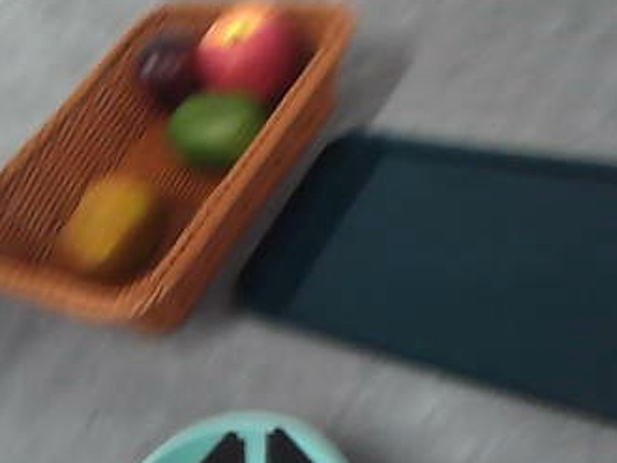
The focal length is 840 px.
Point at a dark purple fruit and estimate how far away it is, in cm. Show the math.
Position in the image: (167, 57)
Endpoints: (165, 32), (169, 105)
Apparent size = √((169 − 165)² + (105 − 32)²) = 73 px
Actual size ≈ 5.2 cm
Depth = focal length × actual size / apparent size = 840 × 5.2 / 73 = 59.8 cm
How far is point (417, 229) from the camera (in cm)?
50.4
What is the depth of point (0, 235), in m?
0.58
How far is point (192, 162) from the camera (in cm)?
57.2
